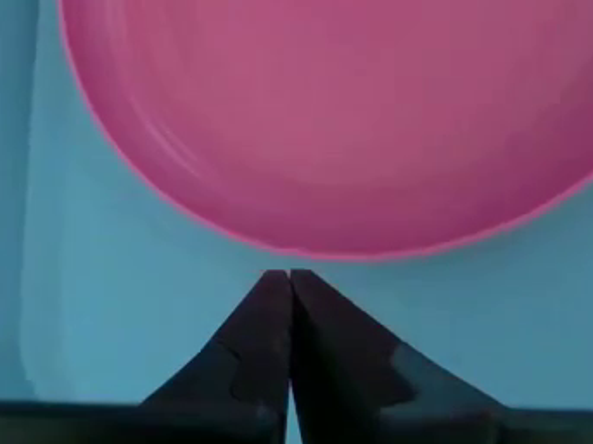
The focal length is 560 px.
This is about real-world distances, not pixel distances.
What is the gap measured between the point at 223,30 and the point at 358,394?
8.55 inches

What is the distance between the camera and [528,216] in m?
0.20

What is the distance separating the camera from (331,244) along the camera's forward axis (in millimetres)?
218

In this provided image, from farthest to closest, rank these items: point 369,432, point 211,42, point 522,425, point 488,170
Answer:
point 211,42
point 488,170
point 369,432
point 522,425

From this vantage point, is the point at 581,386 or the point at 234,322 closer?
the point at 234,322

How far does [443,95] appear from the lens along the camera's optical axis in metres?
0.23

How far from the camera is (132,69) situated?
24.9cm

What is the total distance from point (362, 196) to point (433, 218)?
0.096ft

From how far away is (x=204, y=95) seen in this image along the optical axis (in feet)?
0.81

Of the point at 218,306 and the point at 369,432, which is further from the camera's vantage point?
the point at 218,306

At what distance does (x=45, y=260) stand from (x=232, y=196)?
0.380ft

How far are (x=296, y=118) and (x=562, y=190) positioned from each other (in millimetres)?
105

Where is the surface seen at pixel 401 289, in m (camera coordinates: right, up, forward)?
(0.043, -0.028, 0.242)

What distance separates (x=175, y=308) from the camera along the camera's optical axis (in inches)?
10.35

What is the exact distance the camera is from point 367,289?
9.63 inches

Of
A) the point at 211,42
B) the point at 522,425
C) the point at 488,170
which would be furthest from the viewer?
the point at 211,42

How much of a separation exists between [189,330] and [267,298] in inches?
7.11

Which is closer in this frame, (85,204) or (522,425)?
(522,425)

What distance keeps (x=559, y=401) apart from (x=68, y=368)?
0.22 meters

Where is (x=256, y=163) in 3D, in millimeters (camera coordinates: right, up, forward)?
(-18, 26, 241)

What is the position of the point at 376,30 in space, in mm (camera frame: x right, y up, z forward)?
(33, 81, 237)

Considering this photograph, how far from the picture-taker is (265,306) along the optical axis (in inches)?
3.43

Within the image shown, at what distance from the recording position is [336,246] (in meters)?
0.22
